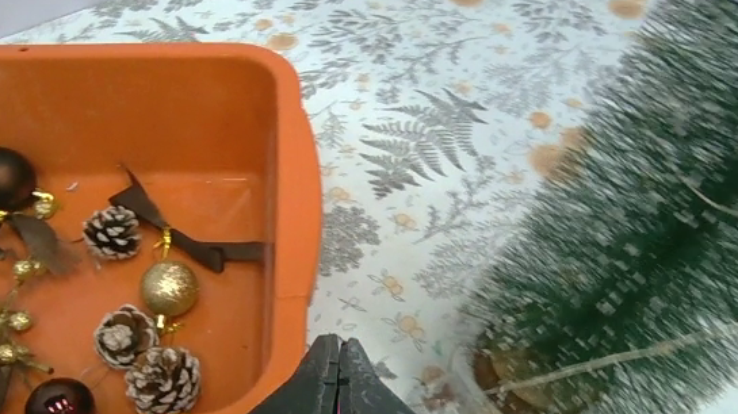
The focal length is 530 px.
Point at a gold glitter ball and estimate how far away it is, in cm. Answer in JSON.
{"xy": [169, 284], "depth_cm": 34.2}
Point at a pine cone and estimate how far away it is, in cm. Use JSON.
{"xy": [163, 383], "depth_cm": 30.1}
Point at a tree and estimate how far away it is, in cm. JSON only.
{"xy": [633, 280], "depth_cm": 19.8}
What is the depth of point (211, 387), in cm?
34.0
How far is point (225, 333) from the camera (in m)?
0.360
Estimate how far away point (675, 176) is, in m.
0.173
